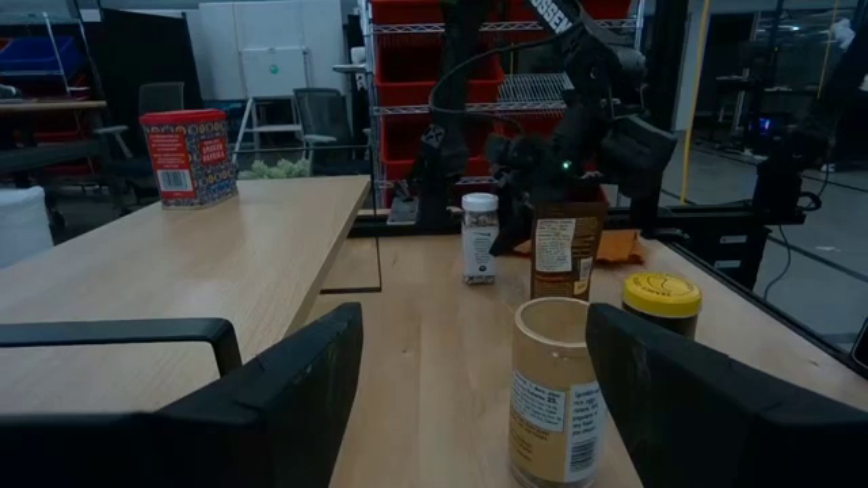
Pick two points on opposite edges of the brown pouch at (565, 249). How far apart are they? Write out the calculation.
Actual size ≈ 6.9 cm
Edges: (532, 248), (597, 251)
Size in the image = sqrt((597 - 532)^2 + (251 - 248)^2) = 65 px
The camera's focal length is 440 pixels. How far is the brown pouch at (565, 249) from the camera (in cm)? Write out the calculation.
Distance = focal length * actual size / size in the image = 440 * 6.9 / 65 = 46.7 cm
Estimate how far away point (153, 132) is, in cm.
36.7
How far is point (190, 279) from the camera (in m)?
0.24
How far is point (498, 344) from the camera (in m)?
0.43
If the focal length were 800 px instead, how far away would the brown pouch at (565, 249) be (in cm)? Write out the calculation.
Distance = focal length * actual size / size in the image = 800 * 6.9 / 65 = 84.9 cm
